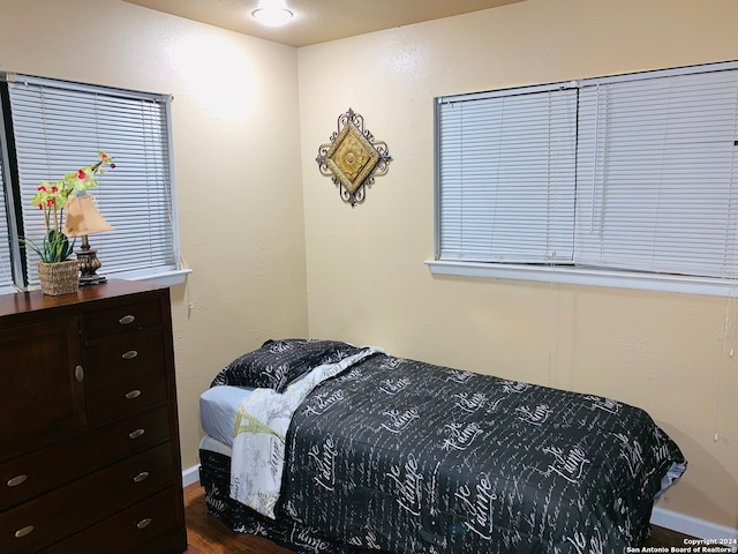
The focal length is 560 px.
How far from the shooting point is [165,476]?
2441 mm

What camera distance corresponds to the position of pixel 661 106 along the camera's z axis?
2.49 m

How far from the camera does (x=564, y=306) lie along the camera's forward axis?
284 centimetres

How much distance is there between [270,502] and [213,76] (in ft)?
7.30

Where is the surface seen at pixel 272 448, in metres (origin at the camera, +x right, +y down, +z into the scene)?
(-0.42, 0.75, 2.48)

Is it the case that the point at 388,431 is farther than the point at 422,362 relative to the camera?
No

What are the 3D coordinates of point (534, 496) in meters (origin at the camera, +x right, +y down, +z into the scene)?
(0.55, 0.73, 1.88)

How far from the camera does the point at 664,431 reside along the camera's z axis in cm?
261

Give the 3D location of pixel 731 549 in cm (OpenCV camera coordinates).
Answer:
(159, 119, 246)

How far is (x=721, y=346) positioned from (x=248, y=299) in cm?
247

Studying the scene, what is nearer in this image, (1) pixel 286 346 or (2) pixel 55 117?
(2) pixel 55 117

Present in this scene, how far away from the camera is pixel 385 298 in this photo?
11.4 feet

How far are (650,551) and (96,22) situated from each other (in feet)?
11.0

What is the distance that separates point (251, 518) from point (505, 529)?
1293mm

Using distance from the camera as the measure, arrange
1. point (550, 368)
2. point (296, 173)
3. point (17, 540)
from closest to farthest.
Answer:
1. point (17, 540)
2. point (550, 368)
3. point (296, 173)

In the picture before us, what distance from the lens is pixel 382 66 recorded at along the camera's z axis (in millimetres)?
3270

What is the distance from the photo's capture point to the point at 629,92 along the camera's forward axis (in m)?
2.55

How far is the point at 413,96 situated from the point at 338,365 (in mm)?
1553

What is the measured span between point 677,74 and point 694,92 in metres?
0.11

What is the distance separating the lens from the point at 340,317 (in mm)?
3695

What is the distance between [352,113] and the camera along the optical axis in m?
3.42

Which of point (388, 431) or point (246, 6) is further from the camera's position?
point (246, 6)

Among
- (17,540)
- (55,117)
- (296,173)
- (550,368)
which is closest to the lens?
(17,540)
